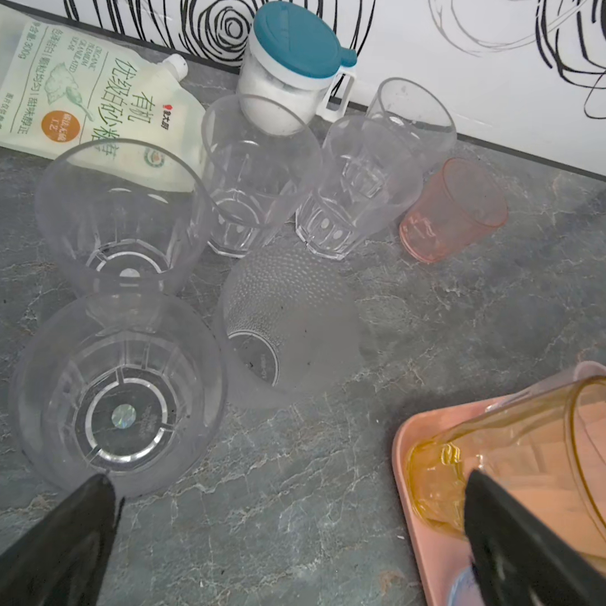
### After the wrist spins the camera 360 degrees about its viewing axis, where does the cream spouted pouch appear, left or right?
left

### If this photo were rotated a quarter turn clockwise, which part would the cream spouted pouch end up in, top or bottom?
top

